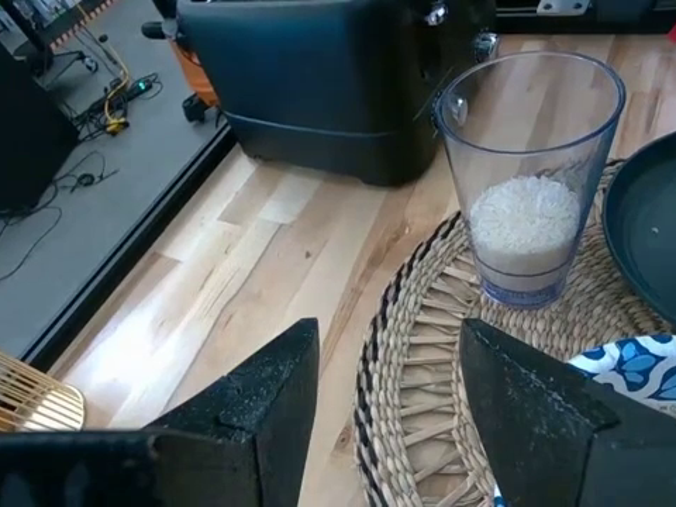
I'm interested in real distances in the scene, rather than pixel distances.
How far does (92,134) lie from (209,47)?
7.421 ft

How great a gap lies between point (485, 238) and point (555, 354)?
9.0 centimetres

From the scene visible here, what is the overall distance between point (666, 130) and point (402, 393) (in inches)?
12.47

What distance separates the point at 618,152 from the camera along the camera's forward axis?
37.4cm

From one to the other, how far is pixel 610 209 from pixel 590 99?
0.103 meters

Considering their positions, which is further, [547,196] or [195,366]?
[195,366]

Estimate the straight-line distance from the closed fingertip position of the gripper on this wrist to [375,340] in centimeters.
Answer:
21.8

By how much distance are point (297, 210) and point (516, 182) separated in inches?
9.99

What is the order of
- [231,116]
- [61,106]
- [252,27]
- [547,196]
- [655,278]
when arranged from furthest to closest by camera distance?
[61,106] → [231,116] → [252,27] → [655,278] → [547,196]

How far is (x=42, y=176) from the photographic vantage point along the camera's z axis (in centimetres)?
212.0

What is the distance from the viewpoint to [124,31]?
117.91 inches

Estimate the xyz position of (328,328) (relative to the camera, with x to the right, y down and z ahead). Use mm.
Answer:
(-7, 58, 348)

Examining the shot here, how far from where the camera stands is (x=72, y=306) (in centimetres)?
42.4

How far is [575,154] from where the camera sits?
0.202 m

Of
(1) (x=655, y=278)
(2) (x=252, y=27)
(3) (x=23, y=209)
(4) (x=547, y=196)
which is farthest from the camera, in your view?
(3) (x=23, y=209)

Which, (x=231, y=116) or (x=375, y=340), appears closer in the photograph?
(x=375, y=340)

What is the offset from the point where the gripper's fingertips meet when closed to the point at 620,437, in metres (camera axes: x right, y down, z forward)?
(0.022, 0.003, -0.055)

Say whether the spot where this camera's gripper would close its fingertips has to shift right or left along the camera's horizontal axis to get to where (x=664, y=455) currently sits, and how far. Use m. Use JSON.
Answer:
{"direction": "right", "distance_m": 0.021}

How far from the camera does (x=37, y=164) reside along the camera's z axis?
6.907ft

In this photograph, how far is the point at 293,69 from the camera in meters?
0.361

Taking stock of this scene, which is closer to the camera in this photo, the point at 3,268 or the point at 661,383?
the point at 661,383

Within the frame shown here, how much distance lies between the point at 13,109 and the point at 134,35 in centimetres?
116.2

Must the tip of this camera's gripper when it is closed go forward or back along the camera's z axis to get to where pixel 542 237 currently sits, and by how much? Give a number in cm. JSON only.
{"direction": "forward", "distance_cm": 13.7}

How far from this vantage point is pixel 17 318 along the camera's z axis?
1643mm

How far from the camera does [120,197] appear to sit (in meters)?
1.910

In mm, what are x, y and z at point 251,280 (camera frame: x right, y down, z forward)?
(-75, 24, 401)

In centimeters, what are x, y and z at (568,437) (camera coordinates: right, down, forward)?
(3.2, 2.6, 6.2)
